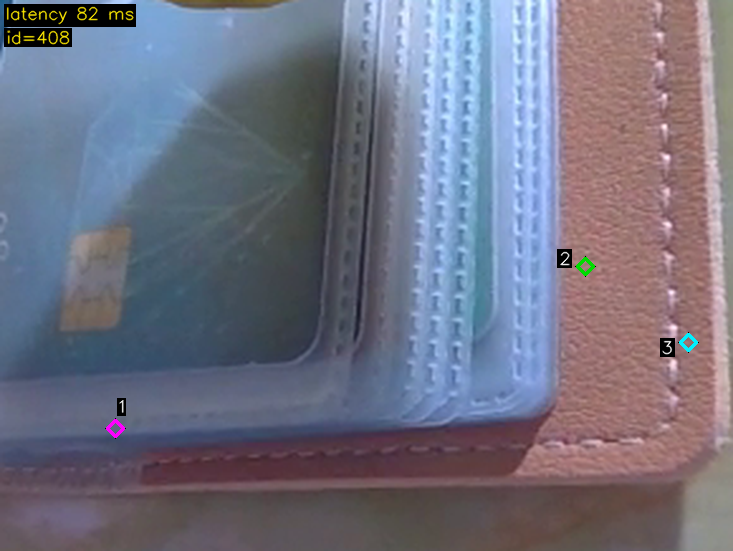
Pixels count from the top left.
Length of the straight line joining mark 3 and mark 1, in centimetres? roughly 5.2 centimetres
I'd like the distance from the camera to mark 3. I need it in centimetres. About 8.2 centimetres.
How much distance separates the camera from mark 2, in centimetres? The depth is 8.7 centimetres.
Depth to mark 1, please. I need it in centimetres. 9.4 centimetres or so.
